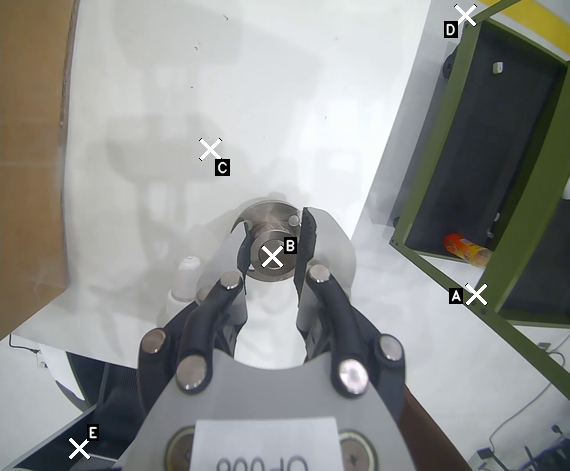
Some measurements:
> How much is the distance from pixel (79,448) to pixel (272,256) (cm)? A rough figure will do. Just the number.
88
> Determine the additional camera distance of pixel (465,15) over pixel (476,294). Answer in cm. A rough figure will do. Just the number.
17
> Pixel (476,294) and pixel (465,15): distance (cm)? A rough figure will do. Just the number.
85
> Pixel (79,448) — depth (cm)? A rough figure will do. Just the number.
51
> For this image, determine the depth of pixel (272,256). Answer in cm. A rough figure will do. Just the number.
13
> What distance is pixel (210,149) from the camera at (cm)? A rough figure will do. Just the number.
14
